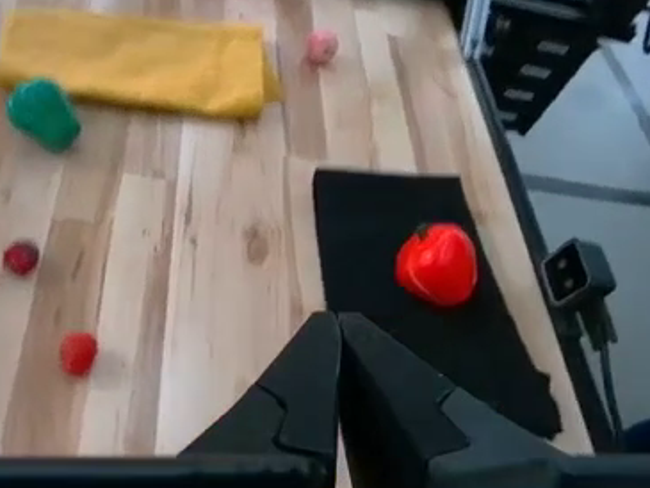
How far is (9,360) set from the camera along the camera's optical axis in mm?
347

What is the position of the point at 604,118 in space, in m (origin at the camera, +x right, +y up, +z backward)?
(1.106, 0.498, -2.340)

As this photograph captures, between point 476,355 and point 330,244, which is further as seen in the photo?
point 330,244

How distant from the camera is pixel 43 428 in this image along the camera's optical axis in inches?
13.09

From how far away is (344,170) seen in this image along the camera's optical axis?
1.663 feet

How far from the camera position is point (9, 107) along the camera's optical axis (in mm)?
416

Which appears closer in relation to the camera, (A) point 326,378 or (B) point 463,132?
(A) point 326,378

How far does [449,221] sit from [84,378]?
31.4cm

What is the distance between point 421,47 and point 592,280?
13.69 inches

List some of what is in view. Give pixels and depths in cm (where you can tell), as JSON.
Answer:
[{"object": "strawberry toy", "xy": [437, 264], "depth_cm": 43.0}, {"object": "black cloth", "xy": [406, 330]}]

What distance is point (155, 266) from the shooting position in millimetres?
414

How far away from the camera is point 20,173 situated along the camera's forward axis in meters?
0.423

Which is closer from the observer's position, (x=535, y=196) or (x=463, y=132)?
(x=463, y=132)

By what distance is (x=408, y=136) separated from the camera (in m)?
0.578

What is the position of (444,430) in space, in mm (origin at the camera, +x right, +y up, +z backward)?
(13, -20, -64)

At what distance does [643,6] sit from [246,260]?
673mm

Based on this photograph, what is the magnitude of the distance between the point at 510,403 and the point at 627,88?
99.43 inches

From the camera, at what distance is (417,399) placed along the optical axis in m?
0.071
